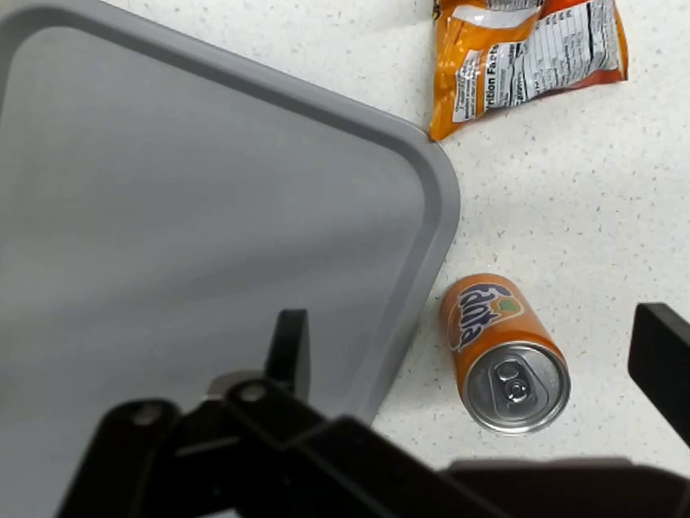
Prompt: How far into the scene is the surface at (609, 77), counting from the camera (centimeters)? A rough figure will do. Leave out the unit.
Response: 34

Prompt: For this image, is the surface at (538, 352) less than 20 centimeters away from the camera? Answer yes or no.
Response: No.

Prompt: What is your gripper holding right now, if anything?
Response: My gripper doesn't appear to be holding anything.

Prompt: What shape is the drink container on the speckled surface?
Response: It is a cylinder.

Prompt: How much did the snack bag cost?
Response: I can't tell from the photo.

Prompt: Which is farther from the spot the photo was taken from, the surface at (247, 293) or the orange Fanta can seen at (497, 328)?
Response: surface at (247, 293)

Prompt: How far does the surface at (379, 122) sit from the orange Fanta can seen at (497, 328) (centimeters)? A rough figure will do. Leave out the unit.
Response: 14

